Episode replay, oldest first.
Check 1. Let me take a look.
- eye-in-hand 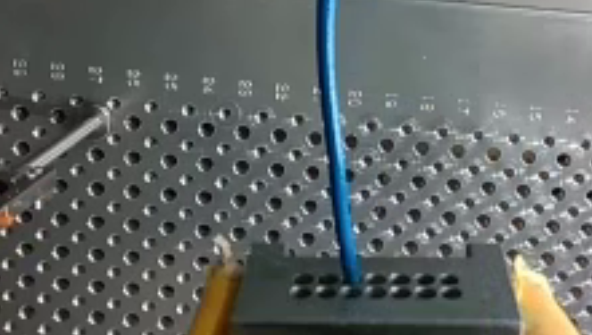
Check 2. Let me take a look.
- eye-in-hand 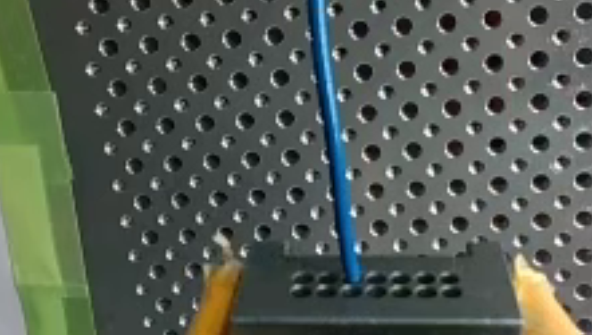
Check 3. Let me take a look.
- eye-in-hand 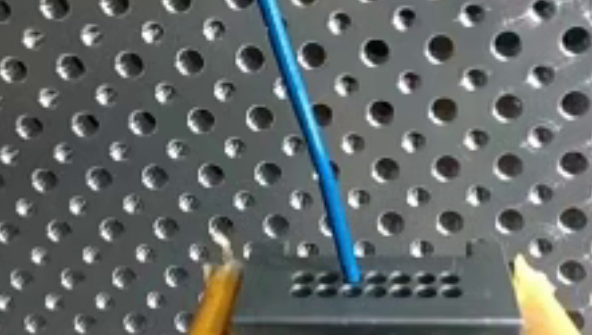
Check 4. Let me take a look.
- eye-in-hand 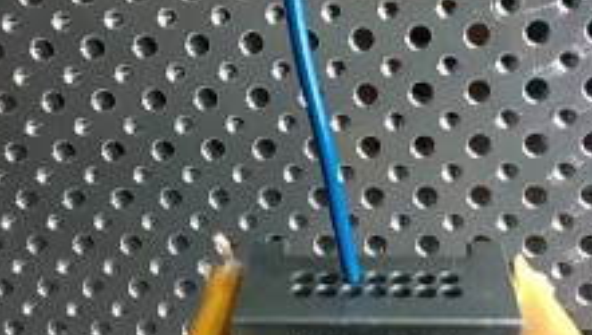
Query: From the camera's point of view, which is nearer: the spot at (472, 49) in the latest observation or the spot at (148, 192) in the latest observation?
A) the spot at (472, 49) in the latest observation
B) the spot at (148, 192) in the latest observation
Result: A
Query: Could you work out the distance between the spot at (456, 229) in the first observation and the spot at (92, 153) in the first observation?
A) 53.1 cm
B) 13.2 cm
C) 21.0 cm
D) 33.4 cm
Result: C
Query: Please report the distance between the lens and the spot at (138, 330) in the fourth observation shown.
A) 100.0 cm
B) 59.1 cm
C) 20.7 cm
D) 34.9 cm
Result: D
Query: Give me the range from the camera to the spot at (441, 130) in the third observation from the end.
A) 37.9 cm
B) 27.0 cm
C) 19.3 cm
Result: A
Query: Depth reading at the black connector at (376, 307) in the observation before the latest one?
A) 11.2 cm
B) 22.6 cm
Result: A
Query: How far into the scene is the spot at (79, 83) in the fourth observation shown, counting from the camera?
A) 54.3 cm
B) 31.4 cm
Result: B
